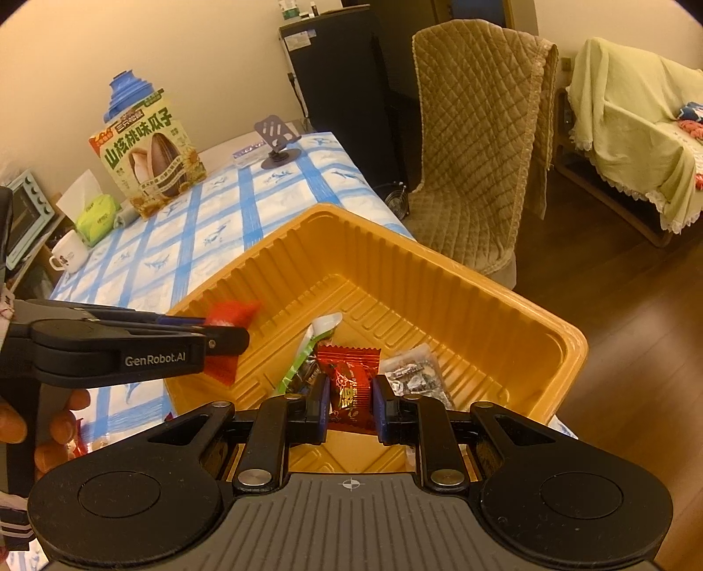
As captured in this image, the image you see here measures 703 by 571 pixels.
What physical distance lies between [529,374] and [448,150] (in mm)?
774

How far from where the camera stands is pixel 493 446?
6.7cm

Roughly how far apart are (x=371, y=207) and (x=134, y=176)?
52.9 cm

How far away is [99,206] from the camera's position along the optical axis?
2.137 feet

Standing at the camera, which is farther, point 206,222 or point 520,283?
point 520,283

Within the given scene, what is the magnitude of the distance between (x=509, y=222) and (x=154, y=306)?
2.389 feet

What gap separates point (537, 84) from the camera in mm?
438

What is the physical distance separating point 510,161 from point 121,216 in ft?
2.91

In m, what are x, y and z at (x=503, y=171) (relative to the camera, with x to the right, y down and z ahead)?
(0.339, -0.295, 0.631)

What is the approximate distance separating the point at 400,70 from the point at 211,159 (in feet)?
8.81

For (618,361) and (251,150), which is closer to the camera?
(251,150)

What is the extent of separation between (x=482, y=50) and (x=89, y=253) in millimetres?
1040

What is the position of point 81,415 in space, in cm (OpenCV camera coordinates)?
(-34.0, 14.1, 29.2)

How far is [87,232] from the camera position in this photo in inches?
24.93

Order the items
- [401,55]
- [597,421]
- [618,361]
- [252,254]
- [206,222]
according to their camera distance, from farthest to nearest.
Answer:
[401,55]
[618,361]
[597,421]
[206,222]
[252,254]

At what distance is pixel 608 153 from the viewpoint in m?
1.11

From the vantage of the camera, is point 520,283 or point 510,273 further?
point 520,283

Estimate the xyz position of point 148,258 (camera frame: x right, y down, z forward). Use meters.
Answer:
(-0.349, -0.079, 0.489)

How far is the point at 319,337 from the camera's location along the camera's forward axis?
252mm

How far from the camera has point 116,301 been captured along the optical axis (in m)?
0.43

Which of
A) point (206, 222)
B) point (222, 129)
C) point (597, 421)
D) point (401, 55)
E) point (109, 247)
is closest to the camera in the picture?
point (206, 222)

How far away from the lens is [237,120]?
1.14 metres

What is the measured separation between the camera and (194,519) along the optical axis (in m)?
0.04
